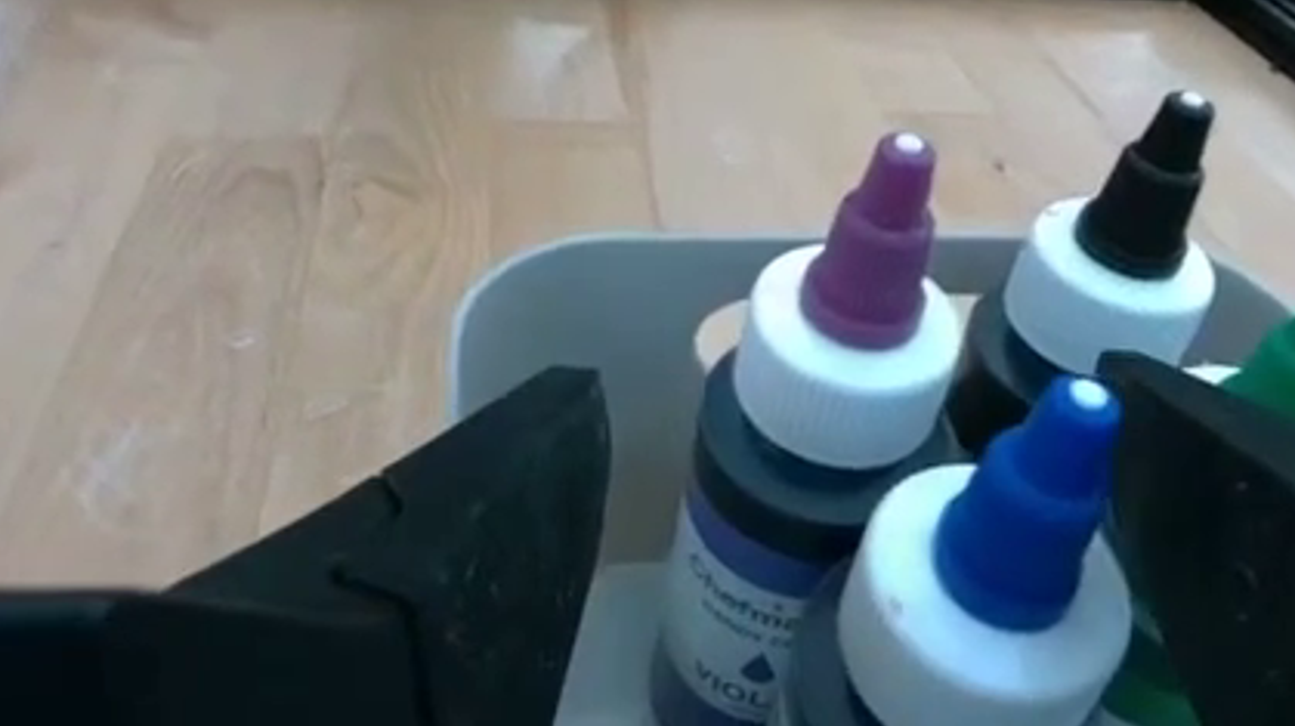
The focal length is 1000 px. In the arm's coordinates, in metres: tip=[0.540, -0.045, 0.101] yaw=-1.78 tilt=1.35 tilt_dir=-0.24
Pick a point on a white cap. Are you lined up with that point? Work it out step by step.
White cap: pixel (839, 400)
Going straight down, the gripper lands at: (819, 546)
Offset right in the image ≈ 0.000 m
Offset up in the image ≈ 0.005 m
Image right, in the arm's axes = (cos(yaw), sin(yaw)) = (cos(-1.78), sin(-1.78)) = (-0.208, -0.978)
Image up, in the arm's axes = (-sin(yaw), cos(yaw)) = (0.978, -0.208)
Move = offset right × image right + offset up × image up = 0.000 × (-0.208, -0.978) + 0.005 × (0.978, -0.208) = (0.005, -0.001) m
Goal = tip + move = (0.540, -0.045) + (0.005, -0.001) = (0.545, -0.046) m
Distance to move = √(0.005² + (-0.001)²) = 0.005 m
Lined up (within 0.02 m)? 0.005 < 0.02, so yes
